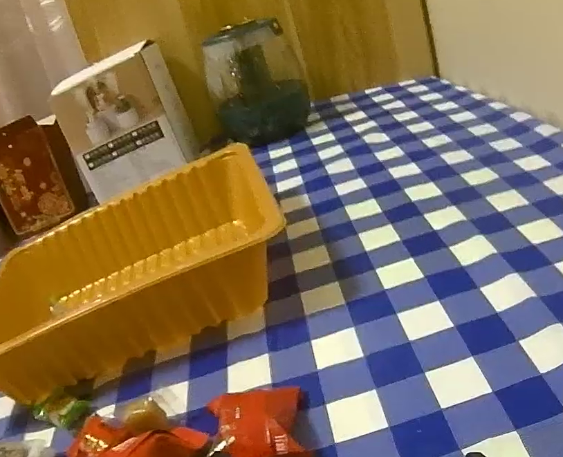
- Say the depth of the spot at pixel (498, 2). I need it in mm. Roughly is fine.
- 539 mm
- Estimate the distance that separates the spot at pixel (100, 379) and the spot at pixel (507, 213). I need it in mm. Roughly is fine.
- 331 mm
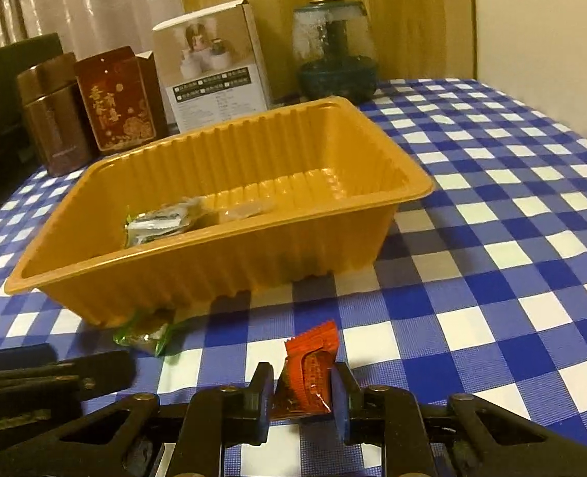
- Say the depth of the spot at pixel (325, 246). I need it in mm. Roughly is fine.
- 229 mm
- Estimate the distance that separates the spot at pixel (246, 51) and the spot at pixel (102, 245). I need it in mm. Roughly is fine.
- 321 mm
